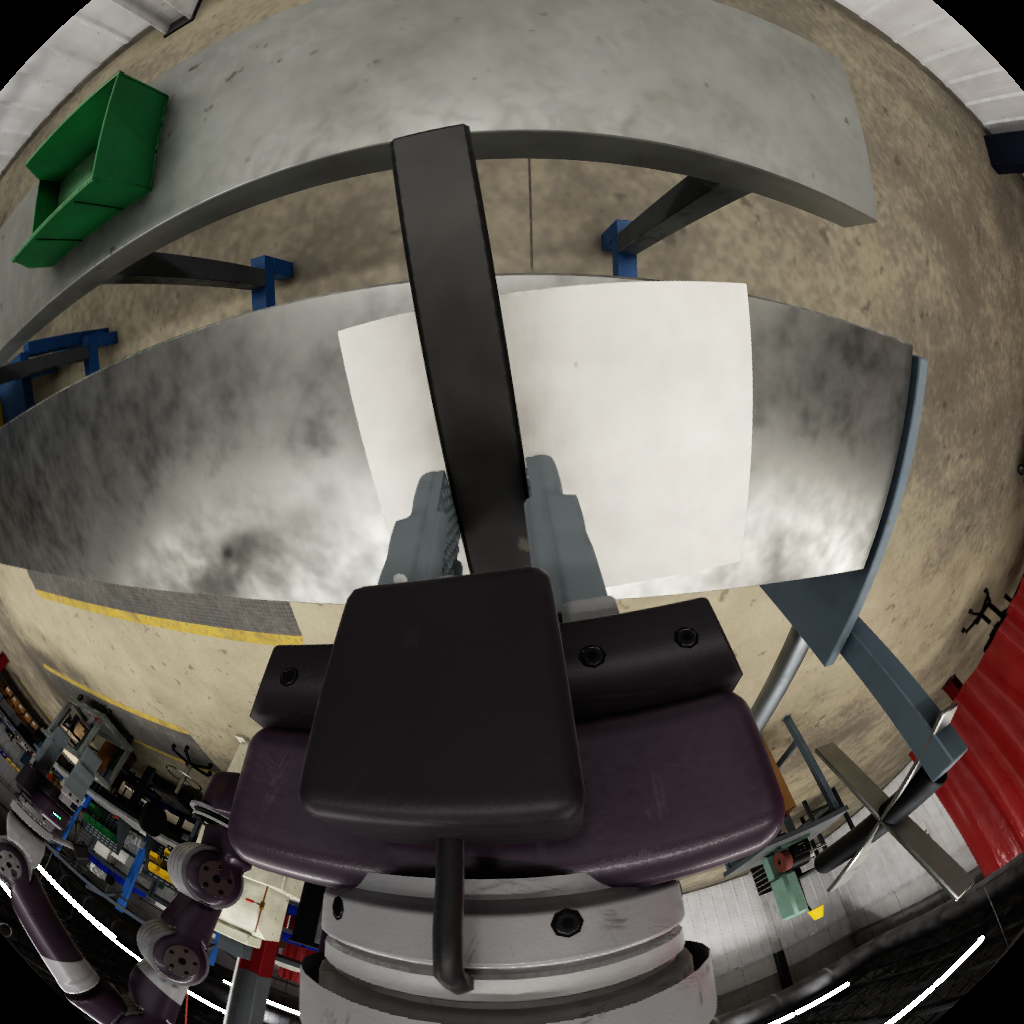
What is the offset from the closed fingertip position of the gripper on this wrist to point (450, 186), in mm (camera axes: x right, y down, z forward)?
(-13, -105, -53)

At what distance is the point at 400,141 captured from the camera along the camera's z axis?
9.6cm

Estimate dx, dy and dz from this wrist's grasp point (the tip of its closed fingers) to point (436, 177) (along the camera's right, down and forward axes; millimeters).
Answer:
(-18, -109, -54)

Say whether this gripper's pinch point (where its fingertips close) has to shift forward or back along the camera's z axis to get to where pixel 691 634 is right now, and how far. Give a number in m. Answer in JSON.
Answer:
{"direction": "back", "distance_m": 0.092}

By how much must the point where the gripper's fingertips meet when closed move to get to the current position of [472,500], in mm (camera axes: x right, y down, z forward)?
(-7, 3, -4)

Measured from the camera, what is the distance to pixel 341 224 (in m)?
1.053

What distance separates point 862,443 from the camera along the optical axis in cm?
27.5

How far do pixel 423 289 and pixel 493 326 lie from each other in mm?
28

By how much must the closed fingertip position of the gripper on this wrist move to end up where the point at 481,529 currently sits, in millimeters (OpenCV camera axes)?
(-4, 15, 1)

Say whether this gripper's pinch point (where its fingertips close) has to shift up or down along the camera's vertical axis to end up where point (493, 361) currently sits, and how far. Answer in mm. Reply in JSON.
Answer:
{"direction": "up", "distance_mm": 45}

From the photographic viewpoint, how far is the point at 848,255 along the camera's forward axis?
1036 mm

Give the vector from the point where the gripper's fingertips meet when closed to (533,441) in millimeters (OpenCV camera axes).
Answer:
(18, -26, 28)

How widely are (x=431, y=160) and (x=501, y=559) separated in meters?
0.159

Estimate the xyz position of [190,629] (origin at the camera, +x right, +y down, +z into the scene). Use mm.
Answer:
(-1957, 715, 1806)

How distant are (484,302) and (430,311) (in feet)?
0.062

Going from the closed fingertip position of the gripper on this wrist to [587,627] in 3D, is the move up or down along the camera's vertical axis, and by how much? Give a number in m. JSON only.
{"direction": "down", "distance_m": 0.029}

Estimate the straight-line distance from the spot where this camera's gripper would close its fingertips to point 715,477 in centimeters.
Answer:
12.3

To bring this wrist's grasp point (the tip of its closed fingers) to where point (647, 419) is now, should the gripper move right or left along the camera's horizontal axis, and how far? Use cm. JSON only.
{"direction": "right", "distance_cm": 7.4}

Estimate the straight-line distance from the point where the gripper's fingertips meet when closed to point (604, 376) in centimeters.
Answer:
7.6

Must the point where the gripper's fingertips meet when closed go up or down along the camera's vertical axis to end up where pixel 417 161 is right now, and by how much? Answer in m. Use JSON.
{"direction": "up", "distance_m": 0.117}
